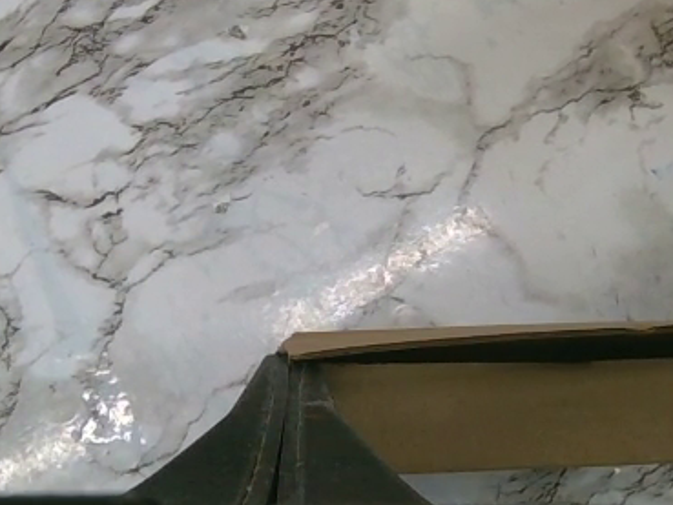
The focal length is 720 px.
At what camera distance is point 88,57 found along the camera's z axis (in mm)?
258

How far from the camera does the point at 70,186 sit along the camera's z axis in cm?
24.3

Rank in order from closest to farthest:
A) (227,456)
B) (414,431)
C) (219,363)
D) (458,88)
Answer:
(227,456) < (414,431) < (219,363) < (458,88)

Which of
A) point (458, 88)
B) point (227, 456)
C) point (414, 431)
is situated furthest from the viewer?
point (458, 88)

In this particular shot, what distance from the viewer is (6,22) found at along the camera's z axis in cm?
25.7

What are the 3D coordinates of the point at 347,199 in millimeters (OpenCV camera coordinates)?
(4, -19, 258)

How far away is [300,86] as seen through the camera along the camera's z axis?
0.268 metres

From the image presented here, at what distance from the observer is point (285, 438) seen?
100 mm

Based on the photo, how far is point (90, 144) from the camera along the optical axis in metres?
0.249

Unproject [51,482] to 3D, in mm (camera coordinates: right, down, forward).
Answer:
(-88, 71, 215)

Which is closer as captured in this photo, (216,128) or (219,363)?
(219,363)

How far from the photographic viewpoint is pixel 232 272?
0.243m

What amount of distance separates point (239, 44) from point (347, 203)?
73 millimetres

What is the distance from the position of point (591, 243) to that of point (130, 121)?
0.174 m

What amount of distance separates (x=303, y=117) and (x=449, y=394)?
0.464ft

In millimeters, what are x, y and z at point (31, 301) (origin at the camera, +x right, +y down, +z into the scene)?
(-99, 16, 230)

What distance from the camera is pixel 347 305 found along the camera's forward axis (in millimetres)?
246

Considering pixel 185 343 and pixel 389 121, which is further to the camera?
pixel 389 121

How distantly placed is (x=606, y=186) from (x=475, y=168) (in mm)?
52

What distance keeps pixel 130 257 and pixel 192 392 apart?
50 mm

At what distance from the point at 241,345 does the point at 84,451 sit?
2.34 inches

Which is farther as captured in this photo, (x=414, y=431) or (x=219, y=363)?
(x=219, y=363)

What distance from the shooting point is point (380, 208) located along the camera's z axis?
25.9cm
